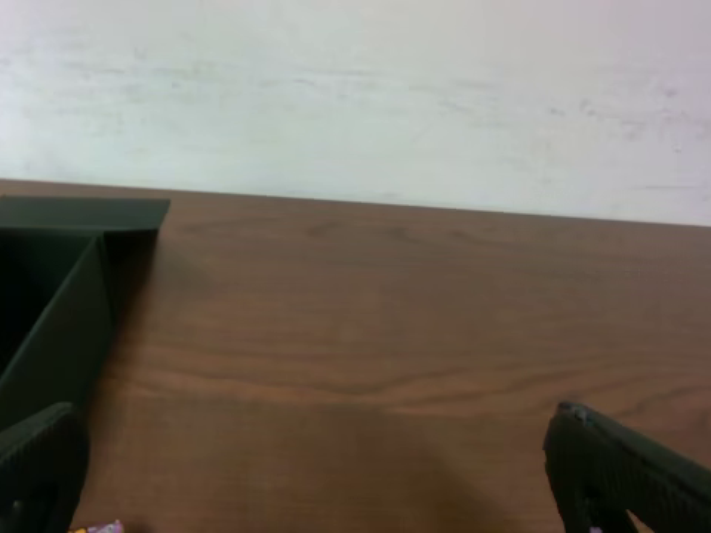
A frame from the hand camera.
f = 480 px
I want to know how far pixel (295, 40) is from the camera. Use inches. Format: JSON
Answer: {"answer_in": 20.7}
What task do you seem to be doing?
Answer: Unclear; possibly putting a small item into a container.
Is it the case that the box at (48, 341) is closer to the camera than pixel (227, 191)? Format: JSON
Answer: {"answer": true}
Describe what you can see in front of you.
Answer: A brown wood-grain surface fills most of the view, with a scuffed white surface beyond it. A dark, open box-like container stands at the left edge, and a small bit of something colourful shows at the bottom left. Two dark gripper fingers reach in from the lower corners.
Estimate the distance between the camera and pixel (680, 498). Use inches. Format: JSON
Answer: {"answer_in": 2.6}
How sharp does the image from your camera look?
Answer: Somewhat soft and slightly blurry.
Is pixel (507, 428) nearer the camera than pixel (163, 40) is? Format: JSON
Answer: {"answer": true}
